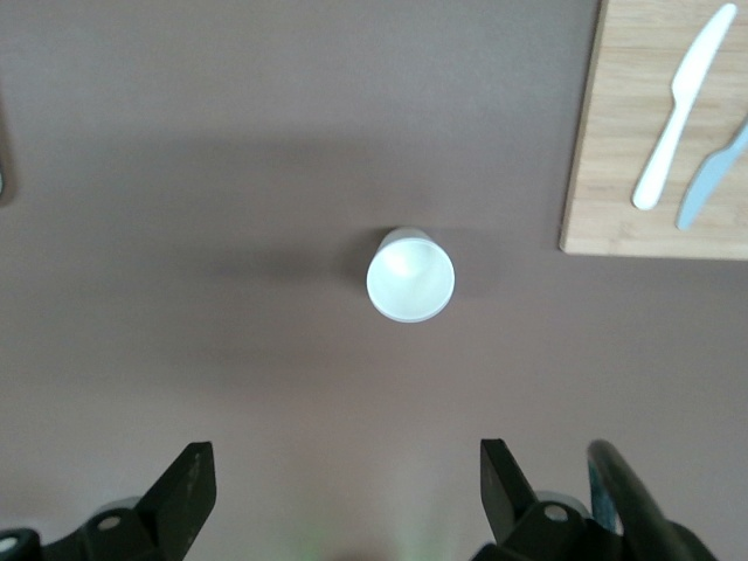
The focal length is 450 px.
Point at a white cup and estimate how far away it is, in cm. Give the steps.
Position in the image: (411, 271)
Opposite edges: (373, 258), (450, 297)
Apparent size = √((450 − 373)² + (297 − 258)²) = 86 px
Real size ≈ 8.3 cm
Depth = focal length × real size / apparent size = 450 × 8.3 / 86 = 43.4 cm
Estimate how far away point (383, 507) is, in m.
0.60
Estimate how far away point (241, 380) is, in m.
0.53
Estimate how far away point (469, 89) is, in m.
0.41
